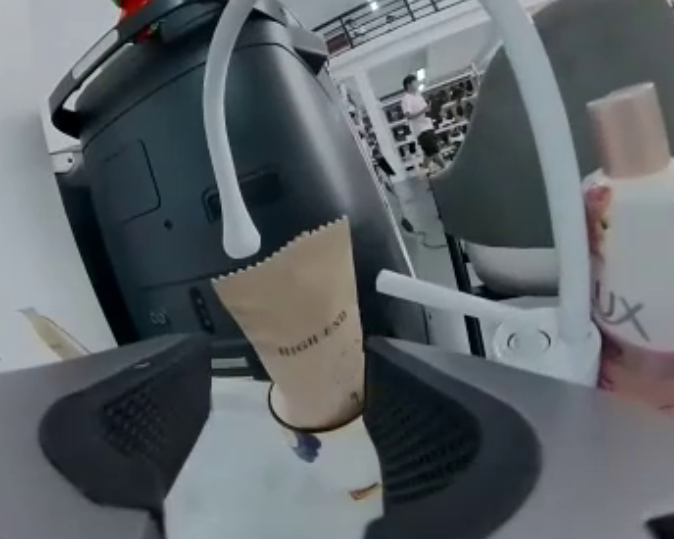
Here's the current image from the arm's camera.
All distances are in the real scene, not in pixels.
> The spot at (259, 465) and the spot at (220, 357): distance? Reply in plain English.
The Euclidean distance from the spot at (259, 465) to the spot at (220, 357) measures 28.0 cm.
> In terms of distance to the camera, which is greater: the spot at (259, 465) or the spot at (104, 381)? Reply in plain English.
Of the spot at (259, 465) and the spot at (104, 381), the camera is farther from the spot at (259, 465).
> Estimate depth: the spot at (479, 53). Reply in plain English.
The distance between the lens and the spot at (479, 53) is 483.5 cm.
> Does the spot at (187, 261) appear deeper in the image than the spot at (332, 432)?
Yes.
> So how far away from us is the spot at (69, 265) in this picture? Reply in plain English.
Judging by eye, the spot at (69, 265) is 42.8 cm from the camera.
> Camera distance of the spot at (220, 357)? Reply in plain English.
Measured from the camera, the spot at (220, 357) is 50.2 cm away.
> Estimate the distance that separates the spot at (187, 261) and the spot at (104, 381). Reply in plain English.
The vector from the spot at (187, 261) to the spot at (104, 381) has a length of 44.3 cm.
